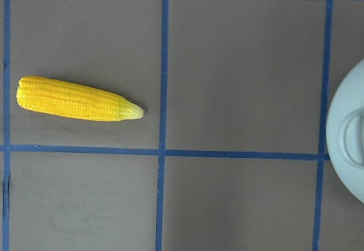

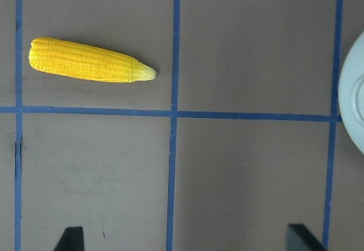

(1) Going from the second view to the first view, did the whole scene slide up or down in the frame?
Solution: Down
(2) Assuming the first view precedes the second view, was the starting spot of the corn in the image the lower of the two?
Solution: Yes
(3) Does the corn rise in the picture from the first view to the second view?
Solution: Yes
